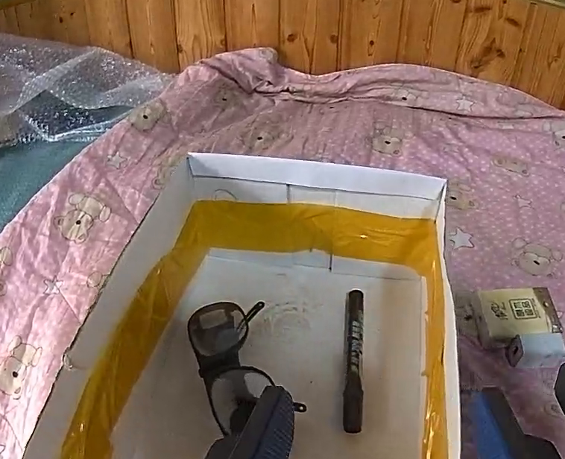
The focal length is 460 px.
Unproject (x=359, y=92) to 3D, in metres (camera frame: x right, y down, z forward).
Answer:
(0.111, -0.211, 0.674)

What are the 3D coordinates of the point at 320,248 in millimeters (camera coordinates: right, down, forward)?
(36, 18, 427)

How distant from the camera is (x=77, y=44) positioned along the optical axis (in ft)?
2.502

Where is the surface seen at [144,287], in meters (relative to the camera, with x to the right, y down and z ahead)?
(-0.105, 0.041, 0.334)

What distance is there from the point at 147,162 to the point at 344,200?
297mm

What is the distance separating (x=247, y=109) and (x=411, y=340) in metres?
0.441

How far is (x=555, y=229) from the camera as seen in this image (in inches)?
18.74

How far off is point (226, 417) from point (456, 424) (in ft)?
0.620

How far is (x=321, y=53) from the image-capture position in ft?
2.248

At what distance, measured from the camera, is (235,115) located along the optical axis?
0.658 meters

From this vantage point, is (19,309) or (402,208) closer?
(402,208)

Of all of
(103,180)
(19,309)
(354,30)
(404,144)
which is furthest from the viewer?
(354,30)

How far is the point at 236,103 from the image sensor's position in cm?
67.8

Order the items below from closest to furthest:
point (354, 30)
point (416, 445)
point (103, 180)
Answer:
point (416, 445)
point (103, 180)
point (354, 30)

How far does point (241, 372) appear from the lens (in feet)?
1.144

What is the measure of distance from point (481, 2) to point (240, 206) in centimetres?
46.7

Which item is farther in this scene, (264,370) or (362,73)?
(362,73)

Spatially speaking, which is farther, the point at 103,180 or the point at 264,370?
the point at 103,180

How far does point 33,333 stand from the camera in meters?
0.405

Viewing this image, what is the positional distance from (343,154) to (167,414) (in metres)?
0.382

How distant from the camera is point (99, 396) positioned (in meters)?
0.274

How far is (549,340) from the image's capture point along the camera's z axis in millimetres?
334

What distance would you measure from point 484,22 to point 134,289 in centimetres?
58.7
